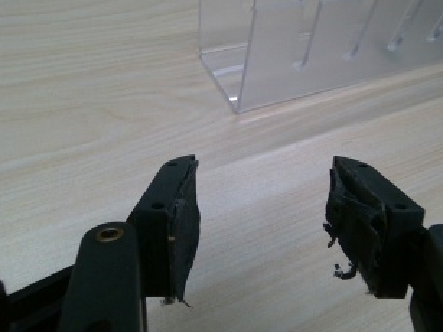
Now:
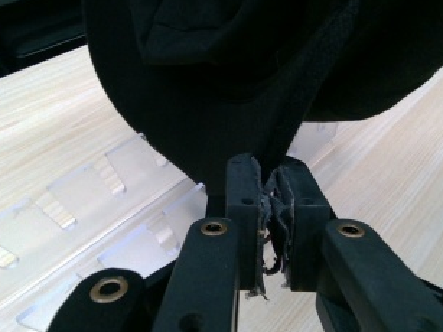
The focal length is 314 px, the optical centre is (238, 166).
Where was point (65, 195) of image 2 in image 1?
out of view
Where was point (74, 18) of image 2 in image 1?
out of view
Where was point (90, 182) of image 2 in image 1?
out of view
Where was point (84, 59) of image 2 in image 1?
out of view
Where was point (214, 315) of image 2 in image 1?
on the gripper
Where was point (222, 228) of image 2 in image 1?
on the gripper
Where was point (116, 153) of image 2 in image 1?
out of view
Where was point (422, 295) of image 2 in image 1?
on the gripper
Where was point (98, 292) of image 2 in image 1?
on the gripper
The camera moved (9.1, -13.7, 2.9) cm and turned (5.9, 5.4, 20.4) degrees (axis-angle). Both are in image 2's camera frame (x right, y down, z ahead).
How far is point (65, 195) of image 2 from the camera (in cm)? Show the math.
In image 1: out of view, so can't triangulate
Depth ≈ 19.2 cm
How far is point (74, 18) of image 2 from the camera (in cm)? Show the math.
In image 1: out of view, so can't triangulate
Depth ≈ 103.2 cm
